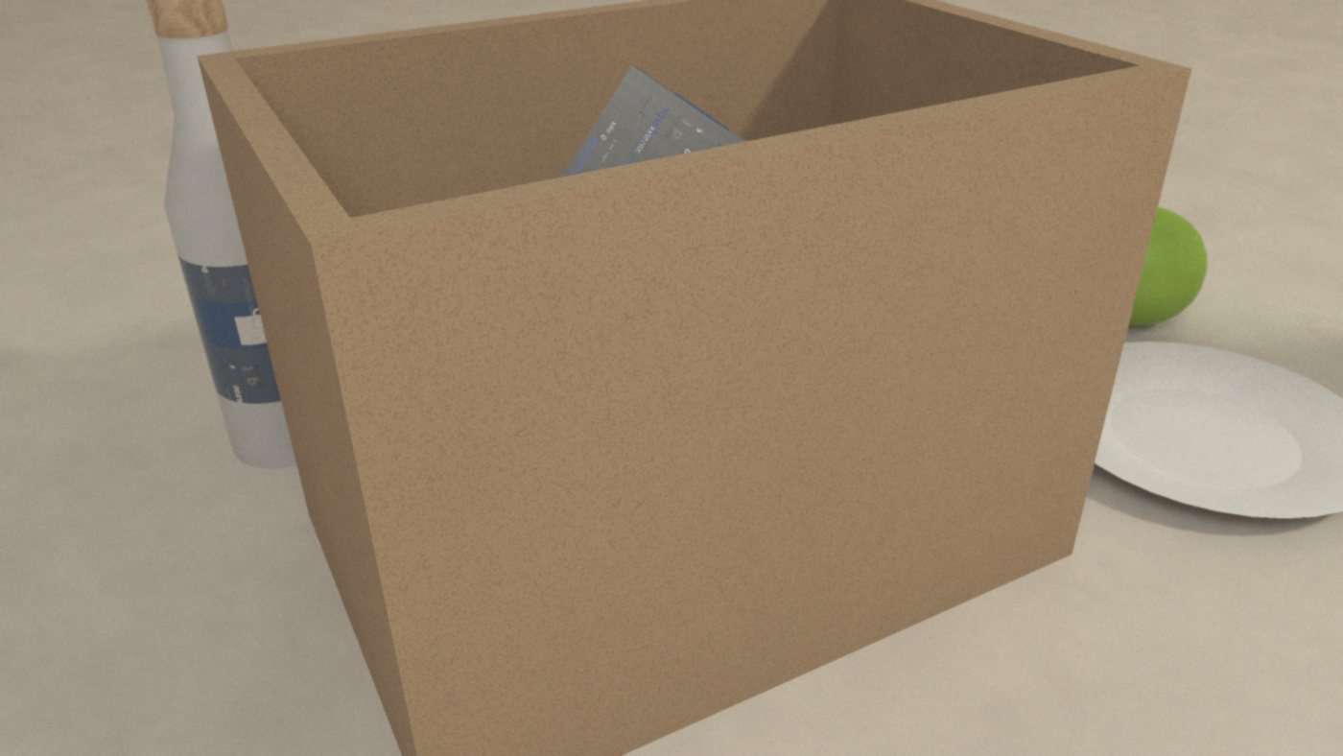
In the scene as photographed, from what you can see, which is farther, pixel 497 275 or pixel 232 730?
pixel 232 730

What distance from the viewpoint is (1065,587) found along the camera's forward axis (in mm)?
457

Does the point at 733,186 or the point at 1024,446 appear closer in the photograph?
the point at 733,186

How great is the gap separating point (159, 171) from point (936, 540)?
79.4 centimetres

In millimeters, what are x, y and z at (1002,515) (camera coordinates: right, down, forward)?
(138, 57, 433)

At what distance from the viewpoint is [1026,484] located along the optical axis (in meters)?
0.430

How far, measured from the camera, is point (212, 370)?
519 millimetres

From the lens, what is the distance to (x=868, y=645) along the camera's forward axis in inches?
16.87

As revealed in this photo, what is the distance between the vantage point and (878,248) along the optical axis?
12.91 inches

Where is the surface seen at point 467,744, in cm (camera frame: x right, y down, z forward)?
(-6.7, 12.0, 34.1)

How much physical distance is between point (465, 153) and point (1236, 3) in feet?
4.623

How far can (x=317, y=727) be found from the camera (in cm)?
39.6

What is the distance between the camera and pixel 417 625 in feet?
1.010

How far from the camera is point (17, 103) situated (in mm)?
1107

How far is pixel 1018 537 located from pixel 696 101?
24.5 centimetres

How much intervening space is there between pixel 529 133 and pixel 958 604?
0.909 ft

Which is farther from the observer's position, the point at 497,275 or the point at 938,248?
the point at 938,248
